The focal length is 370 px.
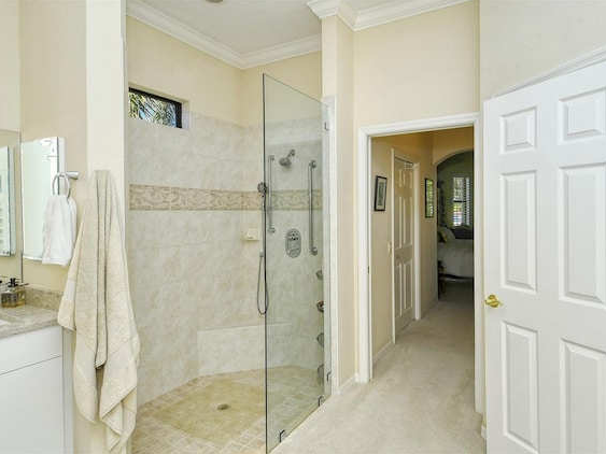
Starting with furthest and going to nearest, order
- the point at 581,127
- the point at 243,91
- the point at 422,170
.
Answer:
the point at 422,170 > the point at 243,91 > the point at 581,127

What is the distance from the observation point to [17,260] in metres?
2.28

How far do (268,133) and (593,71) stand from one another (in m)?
1.68

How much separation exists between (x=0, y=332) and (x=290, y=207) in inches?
64.6

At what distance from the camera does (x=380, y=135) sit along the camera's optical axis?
3.07 m

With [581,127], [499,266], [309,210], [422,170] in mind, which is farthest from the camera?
[422,170]

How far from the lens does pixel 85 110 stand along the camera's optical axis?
6.16ft

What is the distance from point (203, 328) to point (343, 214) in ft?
5.58

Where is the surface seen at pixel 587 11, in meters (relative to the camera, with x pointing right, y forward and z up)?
(1.33, 1.69, 1.01)

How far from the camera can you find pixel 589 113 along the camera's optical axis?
5.22 ft

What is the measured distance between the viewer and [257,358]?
11.7ft

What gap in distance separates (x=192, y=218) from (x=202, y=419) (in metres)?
1.63

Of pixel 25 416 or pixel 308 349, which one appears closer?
pixel 25 416

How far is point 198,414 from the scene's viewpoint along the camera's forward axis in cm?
277

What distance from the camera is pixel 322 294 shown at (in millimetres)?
2900

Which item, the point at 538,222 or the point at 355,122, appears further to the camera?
the point at 355,122

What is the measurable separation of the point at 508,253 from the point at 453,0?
1.93 meters

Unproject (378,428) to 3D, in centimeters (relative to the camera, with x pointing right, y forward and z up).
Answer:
(51, 249, -137)

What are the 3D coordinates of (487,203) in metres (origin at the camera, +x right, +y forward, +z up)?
(1.05, 2.07, 0.13)

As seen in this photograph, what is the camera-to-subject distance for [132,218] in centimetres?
289

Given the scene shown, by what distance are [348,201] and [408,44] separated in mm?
1320

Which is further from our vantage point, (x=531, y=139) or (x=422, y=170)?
(x=422, y=170)

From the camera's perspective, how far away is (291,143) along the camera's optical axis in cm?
255
